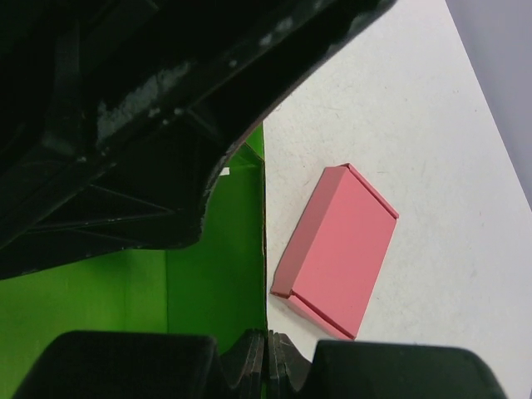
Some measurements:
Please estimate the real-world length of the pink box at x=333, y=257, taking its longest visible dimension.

Looks like 12.5 centimeters.

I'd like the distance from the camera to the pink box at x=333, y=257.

Roughly 25.9 centimeters.

